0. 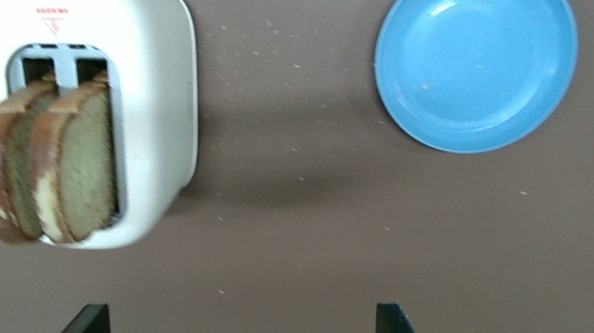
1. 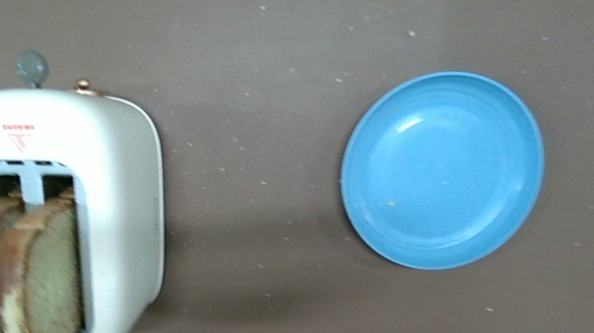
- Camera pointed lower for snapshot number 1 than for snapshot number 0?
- No.
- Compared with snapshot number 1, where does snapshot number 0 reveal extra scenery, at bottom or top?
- Bottom.
